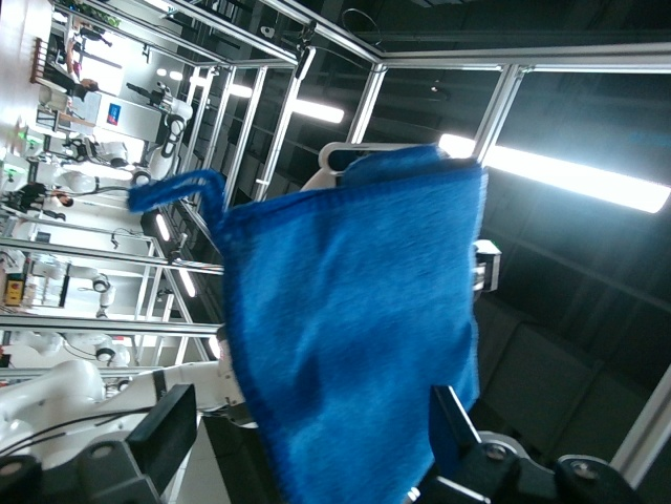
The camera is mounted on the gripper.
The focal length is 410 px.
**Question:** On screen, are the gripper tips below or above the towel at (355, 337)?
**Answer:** below

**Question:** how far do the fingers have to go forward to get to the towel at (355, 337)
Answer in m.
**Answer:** about 0.010m

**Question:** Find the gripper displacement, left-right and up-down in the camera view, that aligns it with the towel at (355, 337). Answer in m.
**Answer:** right 0.018m and up 0.027m

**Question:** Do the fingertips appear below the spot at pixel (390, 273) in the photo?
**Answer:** yes

